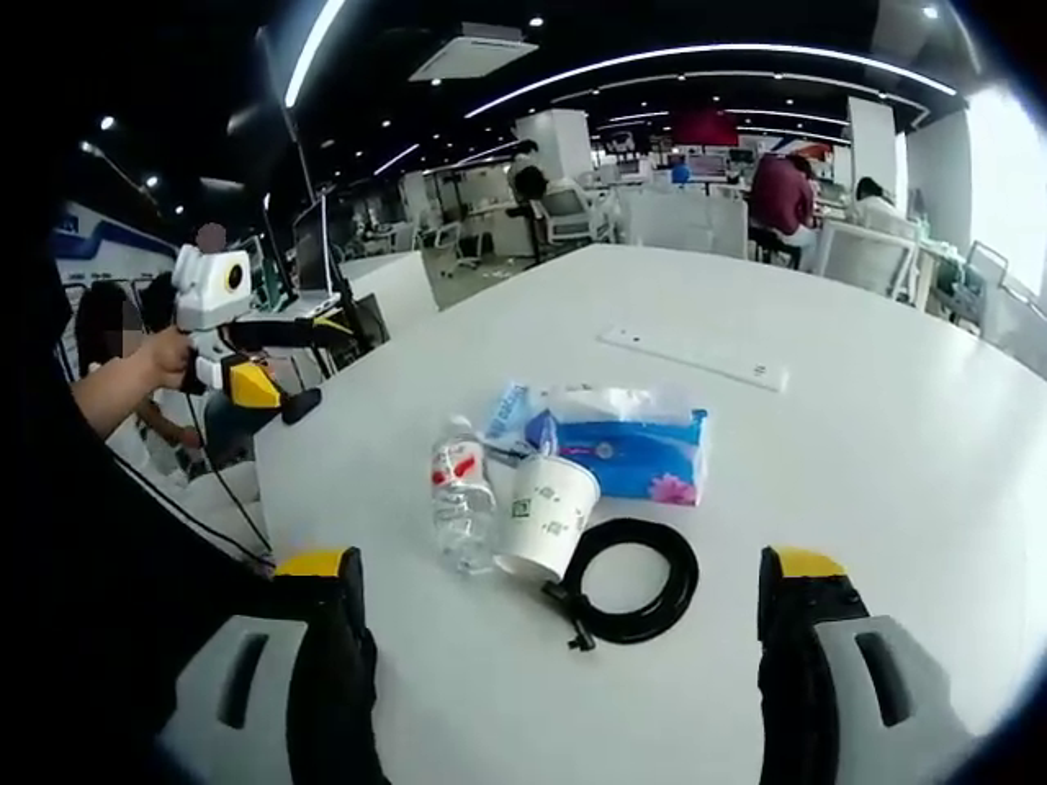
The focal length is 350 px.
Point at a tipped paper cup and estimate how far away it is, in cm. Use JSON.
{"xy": [545, 515], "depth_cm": 24.1}
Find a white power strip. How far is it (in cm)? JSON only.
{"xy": [692, 357], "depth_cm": 48.9}
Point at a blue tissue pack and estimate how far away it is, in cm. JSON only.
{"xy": [622, 447], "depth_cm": 28.7}
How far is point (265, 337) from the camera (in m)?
0.267
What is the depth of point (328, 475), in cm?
40.7
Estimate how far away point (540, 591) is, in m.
0.254
